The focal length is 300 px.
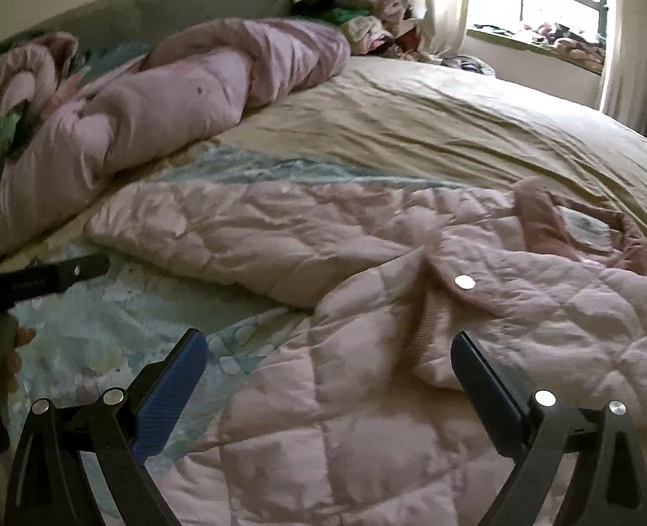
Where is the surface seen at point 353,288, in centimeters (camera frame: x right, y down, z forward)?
(2.5, 2.1, 25.3)

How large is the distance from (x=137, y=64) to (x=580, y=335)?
1023 mm

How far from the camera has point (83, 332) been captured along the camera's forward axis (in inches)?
10.60

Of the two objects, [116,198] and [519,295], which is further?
[116,198]

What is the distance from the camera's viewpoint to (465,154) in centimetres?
48.2

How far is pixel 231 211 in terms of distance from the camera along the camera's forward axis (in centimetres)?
35.0

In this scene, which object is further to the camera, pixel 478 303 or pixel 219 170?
pixel 219 170

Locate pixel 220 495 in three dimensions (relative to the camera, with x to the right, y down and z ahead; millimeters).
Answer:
(-67, 152, 144)

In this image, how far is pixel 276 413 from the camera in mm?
183

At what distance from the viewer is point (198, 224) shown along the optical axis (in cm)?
34.6

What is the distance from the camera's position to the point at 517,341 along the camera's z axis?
18.0 centimetres

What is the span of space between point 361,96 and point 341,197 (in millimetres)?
581

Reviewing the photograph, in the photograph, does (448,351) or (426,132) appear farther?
(426,132)

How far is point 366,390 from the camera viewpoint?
0.194 meters

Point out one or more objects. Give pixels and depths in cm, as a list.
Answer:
- darker pink collar [543, 223]: 27.9 cm
- pink quilted jacket [430, 320]: 19.7 cm
- snap button [464, 282]: 21.9 cm
- rolled pink duvet [160, 99]: 48.0 cm
- beige sheet [430, 124]: 59.2 cm

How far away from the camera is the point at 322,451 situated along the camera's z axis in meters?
0.165

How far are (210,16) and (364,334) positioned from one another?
1.581 meters

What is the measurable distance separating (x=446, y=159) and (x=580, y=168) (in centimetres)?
31.8
